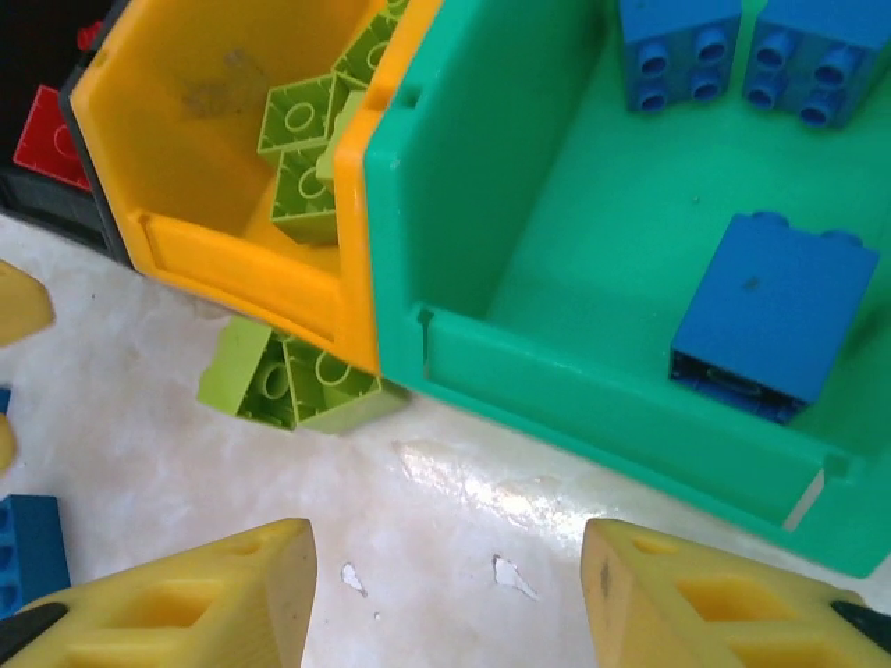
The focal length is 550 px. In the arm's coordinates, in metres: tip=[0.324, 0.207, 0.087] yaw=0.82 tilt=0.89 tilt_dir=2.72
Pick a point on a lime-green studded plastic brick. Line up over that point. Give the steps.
Lime-green studded plastic brick: pixel (242, 383)
Where the gripper would land: (543, 550)
Error right in the picture ≈ -0.087 m
Error up in the picture ≈ 0.051 m
Picture right, in the arm's axes = (cos(yaw), sin(yaw)) = (cos(0.82), sin(0.82)) = (0.682, 0.731)
Picture up, in the arm's axes = (-sin(yaw), cos(yaw)) = (-0.731, 0.682)
Move = error right × picture right + error up × picture up = -0.087 × (0.682, 0.731) + 0.051 × (-0.731, 0.682) = (-0.097, -0.029) m
New position = tip + move = (0.324, 0.207) + (-0.097, -0.029) = (0.227, 0.178) m
Length of the move = √((-0.097)² + (-0.029)²) = 0.101 m
Lined up to begin with (within 0.02 m)? 0.101 ≥ 0.02, so no
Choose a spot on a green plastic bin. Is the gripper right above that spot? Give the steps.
Green plastic bin: pixel (549, 221)
Where the gripper would land: (543, 550)
Error right in the picture ≈ 0.011 m
Error up in the picture ≈ 0.103 m
Picture right, in the arm's axes = (cos(yaw), sin(yaw)) = (cos(0.82), sin(0.82)) = (0.682, 0.731)
Picture up, in the arm's axes = (-sin(yaw), cos(yaw)) = (-0.731, 0.682)
Move = error right × picture right + error up × picture up = 0.011 × (0.682, 0.731) + 0.103 × (-0.731, 0.682) = (-0.068, 0.078) m
New position = tip + move = (0.324, 0.207) + (-0.068, 0.078) = (0.256, 0.285) m
Length of the move = √((-0.068)² + 0.078²) = 0.103 m
Lined up (within 0.02 m)? 0.103 ≥ 0.02, so no
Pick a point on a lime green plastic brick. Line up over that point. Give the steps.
Lime green plastic brick: pixel (304, 216)
Where the gripper would land: (543, 550)
Error right in the picture ≈ -0.072 m
Error up in the picture ≈ 0.112 m
Picture right, in the arm's axes = (cos(yaw), sin(yaw)) = (cos(0.82), sin(0.82)) = (0.682, 0.731)
Picture up, in the arm's axes = (-sin(yaw), cos(yaw)) = (-0.731, 0.682)
Move = error right × picture right + error up × picture up = -0.072 × (0.682, 0.731) + 0.112 × (-0.731, 0.682) = (-0.131, 0.024) m
New position = tip + move = (0.324, 0.207) + (-0.131, 0.024) = (0.193, 0.231) m
Length of the move = √((-0.131)² + 0.024²) = 0.133 m
Lined up to begin with (within 0.02 m)? 0.133 ≥ 0.02, so no
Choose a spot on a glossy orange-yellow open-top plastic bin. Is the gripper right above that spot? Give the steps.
Glossy orange-yellow open-top plastic bin: pixel (169, 100)
Where the gripper would land: (543, 550)
Error right in the picture ≈ -0.109 m
Error up in the picture ≈ 0.150 m
Picture right, in the arm's axes = (cos(yaw), sin(yaw)) = (cos(0.82), sin(0.82)) = (0.682, 0.731)
Picture up, in the arm's axes = (-sin(yaw), cos(yaw)) = (-0.731, 0.682)
Move = error right × picture right + error up × picture up = -0.109 × (0.682, 0.731) + 0.150 × (-0.731, 0.682) = (-0.184, 0.023) m
New position = tip + move = (0.324, 0.207) + (-0.184, 0.023) = (0.140, 0.230) m
Length of the move = √((-0.184)² + 0.023²) = 0.185 m
Lined up (within 0.02 m)? 0.185 ≥ 0.02, so no
